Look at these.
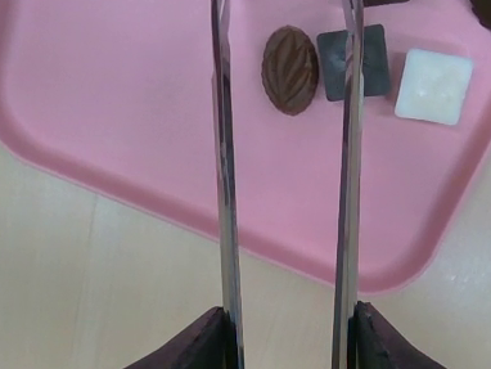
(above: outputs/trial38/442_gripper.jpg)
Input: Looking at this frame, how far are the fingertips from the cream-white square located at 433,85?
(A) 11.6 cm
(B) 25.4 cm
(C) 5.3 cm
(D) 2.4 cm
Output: A
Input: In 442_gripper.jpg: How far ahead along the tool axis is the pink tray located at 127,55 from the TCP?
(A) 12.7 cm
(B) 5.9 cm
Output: A
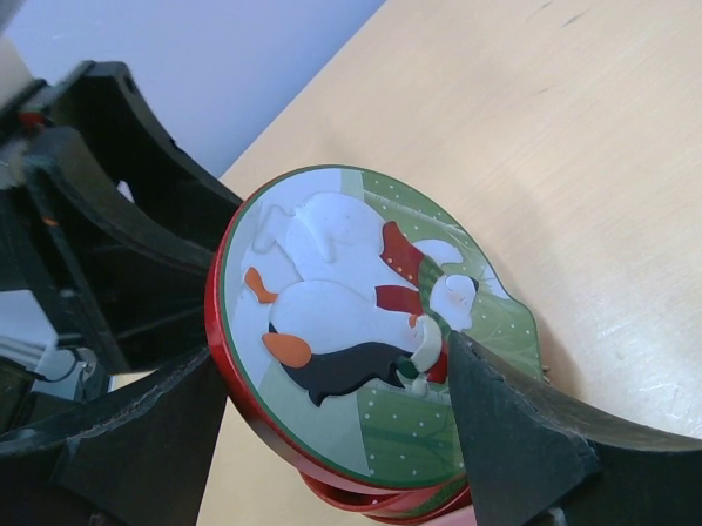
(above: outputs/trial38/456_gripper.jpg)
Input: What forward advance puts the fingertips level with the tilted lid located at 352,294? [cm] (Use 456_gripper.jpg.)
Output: 0.8 cm
